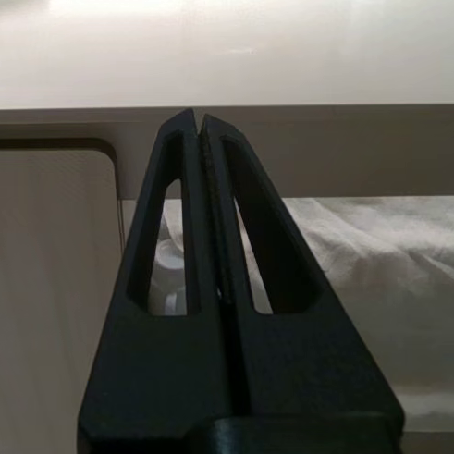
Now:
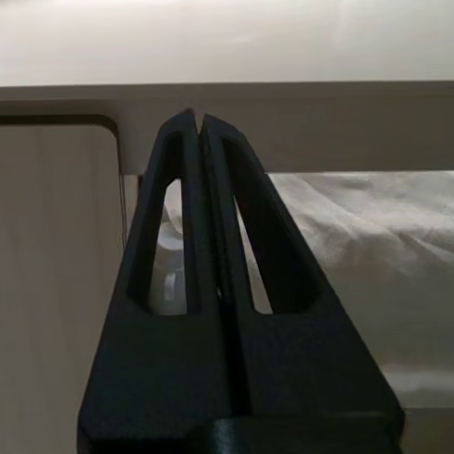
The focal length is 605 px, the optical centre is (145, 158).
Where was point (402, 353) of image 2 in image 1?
[412, 375]
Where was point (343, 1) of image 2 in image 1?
[354, 13]
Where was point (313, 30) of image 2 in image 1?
[323, 45]
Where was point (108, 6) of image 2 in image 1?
[106, 19]
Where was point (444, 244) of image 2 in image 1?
out of view
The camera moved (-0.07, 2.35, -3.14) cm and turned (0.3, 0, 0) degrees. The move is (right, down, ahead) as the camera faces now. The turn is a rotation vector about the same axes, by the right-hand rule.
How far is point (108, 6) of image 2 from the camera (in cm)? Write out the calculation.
Match in image 1: (106, 19)
Lens distortion: small
Without the rotation = (106, 19) rotated by (-0.3, 0, 0) degrees = (106, 22)
Shift in y = 22 - 6 = 16 px
Pixels from centre = 22 - 158 = -136 px
Depth = (focal length * move down - pixels from centre * move ahead) / shift = (605 * 2.35 - (-136) * (-3.14)) / 16 = (1421.75 - 427.04) / 16 = 994.71 / 16 = 62.2 cm
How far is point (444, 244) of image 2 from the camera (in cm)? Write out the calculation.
Match in image 1: out of view, so can't triangulate
Estimated depth ≈ 78.9 cm
